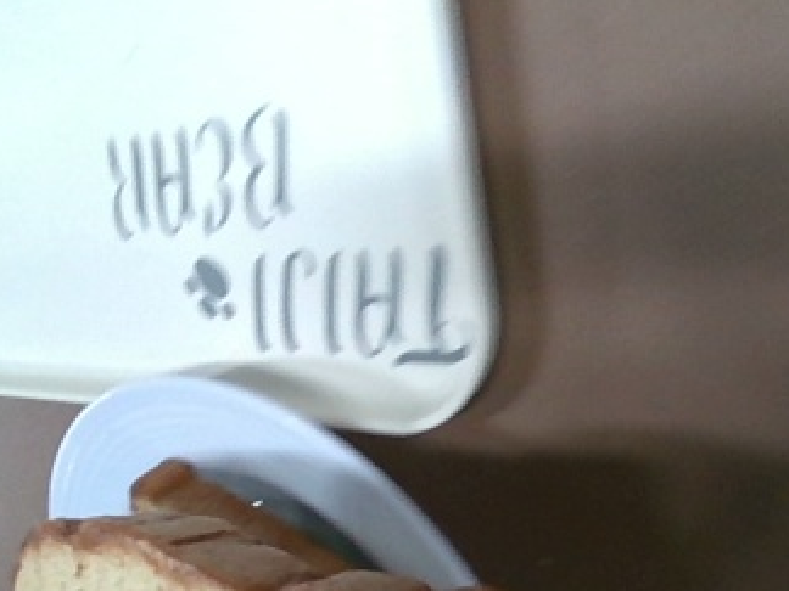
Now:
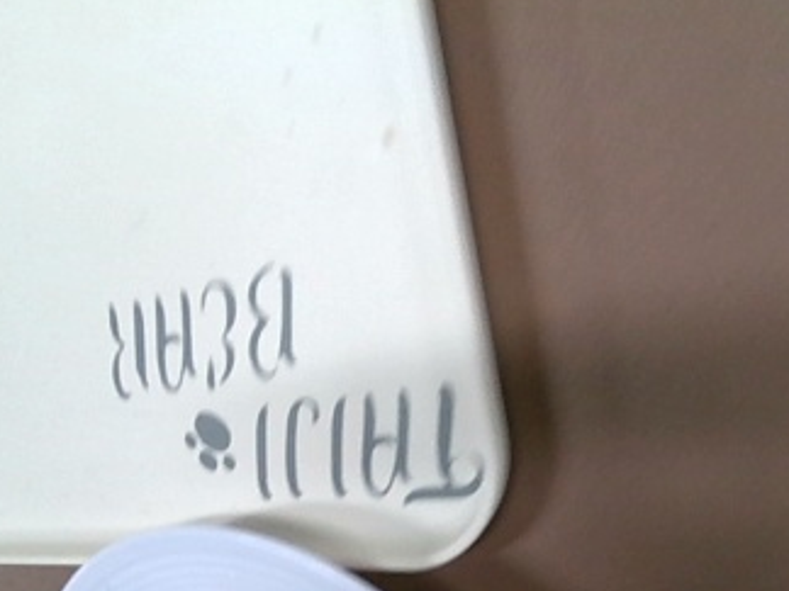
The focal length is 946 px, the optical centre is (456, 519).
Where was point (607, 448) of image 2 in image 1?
[596, 324]
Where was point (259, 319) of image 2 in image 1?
[255, 164]
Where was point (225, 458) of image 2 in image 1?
[224, 306]
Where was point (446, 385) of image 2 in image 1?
[438, 246]
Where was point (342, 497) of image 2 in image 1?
[335, 354]
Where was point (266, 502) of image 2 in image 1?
[262, 353]
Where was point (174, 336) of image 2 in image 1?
[172, 177]
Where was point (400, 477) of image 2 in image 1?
[391, 338]
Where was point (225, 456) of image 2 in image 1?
[224, 303]
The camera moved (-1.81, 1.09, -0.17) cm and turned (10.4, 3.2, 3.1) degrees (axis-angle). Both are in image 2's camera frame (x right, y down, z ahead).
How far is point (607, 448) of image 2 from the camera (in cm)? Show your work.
In image 1: (596, 324)
Lens distortion: small
Corrected for the turn = (596, 324) rotated by (-10.4, -3.2, -3.1) degrees = (534, 493)
Shift in x = 534 − 607 = -73 px
Pixels from centre = 534 − 456 = 78 px
Depth = (focal length × move right − pixels from centre × move ahead) ÷ shift = (946 × (-1.81) − 78 × (-0.17)) ÷ (-73) = (-1712.26 − (-13.26)) ÷ (-73) = -1699 ÷ (-73) = 23.3 cm
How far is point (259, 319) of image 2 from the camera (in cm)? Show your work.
In image 1: (255, 164)
Lens distortion: small
Corrected for the turn = (255, 164) rotated by (-10.4, -3.2, -3.1) degrees = (196, 358)
Shift in x = 196 − 259 = -63 px
Pixels from centre = 196 − 456 = -260 px
Depth = (focal length × move right − pixels from centre × move ahead) ÷ shift = (946 × (-1.81) − (-260) × (-0.17)) ÷ (-63) = (-1712.26 − 44.2) ÷ (-63) = -1756.46 ÷ (-63) = 27.9 cm
